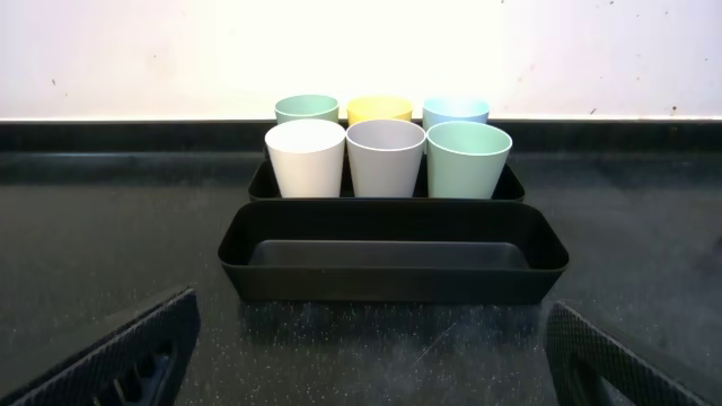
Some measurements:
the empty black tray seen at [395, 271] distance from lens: 10.2 inches
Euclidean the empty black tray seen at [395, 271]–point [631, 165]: 15.4 inches
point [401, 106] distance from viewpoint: 16.6 inches
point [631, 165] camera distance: 18.0 inches
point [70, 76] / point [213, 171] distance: 8.8 inches
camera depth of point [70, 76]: 18.3 inches
